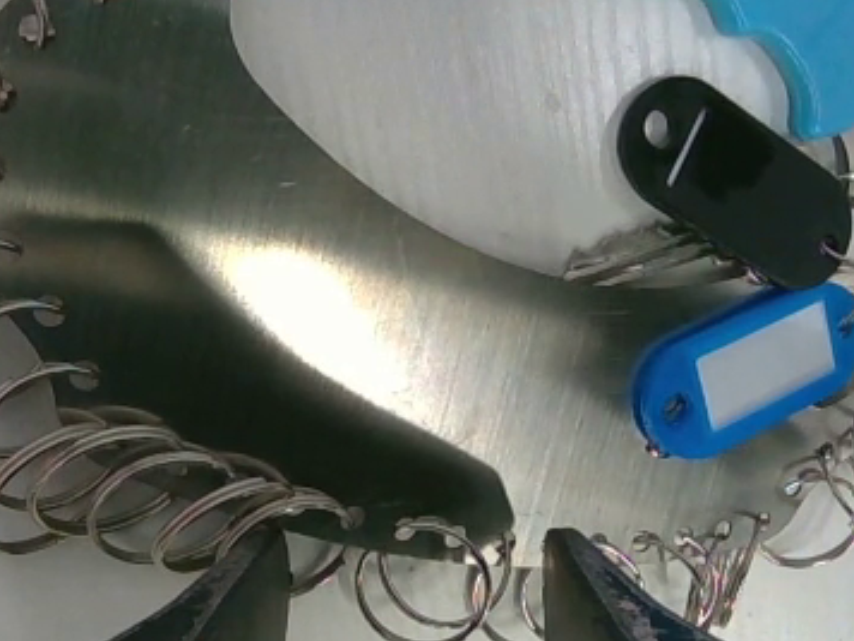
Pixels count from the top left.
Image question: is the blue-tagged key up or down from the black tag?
down
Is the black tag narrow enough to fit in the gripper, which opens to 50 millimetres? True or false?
True
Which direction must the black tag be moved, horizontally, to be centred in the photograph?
left
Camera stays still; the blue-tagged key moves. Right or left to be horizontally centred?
left
